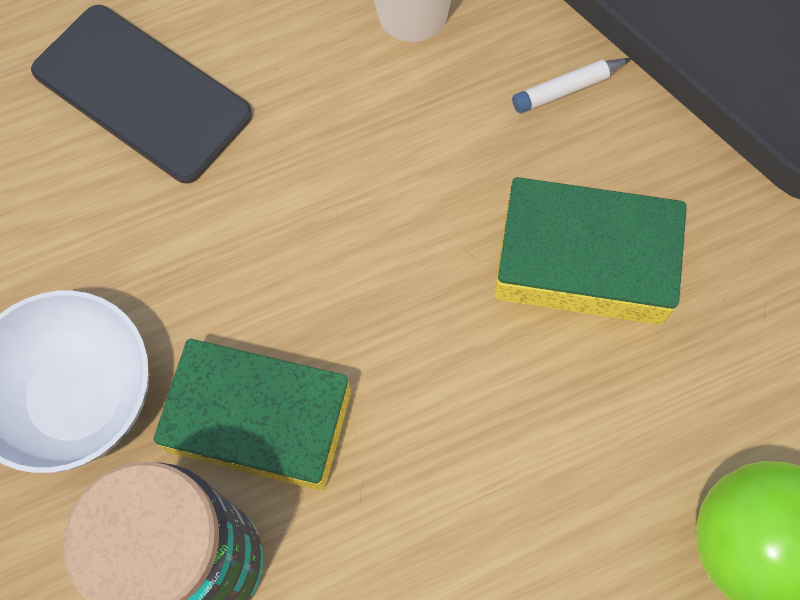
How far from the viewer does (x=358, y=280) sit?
2.044ft

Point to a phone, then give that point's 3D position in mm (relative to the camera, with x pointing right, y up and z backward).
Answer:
[142,93], at (-176, 141, -664)

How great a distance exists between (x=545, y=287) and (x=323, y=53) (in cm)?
23.9

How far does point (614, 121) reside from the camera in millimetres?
659

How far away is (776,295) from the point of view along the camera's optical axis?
24.19 inches

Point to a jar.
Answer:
(160, 538)

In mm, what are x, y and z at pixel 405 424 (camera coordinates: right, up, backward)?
(3, -76, -590)

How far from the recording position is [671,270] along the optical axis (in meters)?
0.582

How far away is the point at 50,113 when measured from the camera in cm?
66.9

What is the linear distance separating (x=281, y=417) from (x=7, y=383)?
6.87 inches

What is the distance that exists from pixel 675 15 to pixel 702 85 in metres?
0.059

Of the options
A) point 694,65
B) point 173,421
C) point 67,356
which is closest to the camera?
point 173,421

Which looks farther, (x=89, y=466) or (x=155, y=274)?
(x=155, y=274)

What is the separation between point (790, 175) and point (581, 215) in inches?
5.67

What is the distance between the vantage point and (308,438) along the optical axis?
0.556m

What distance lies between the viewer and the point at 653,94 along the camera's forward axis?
0.666m

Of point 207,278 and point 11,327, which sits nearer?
point 11,327

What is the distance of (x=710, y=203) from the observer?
25.08 inches

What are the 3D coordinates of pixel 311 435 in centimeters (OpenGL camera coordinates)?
(-5.1, -7.8, -55.6)
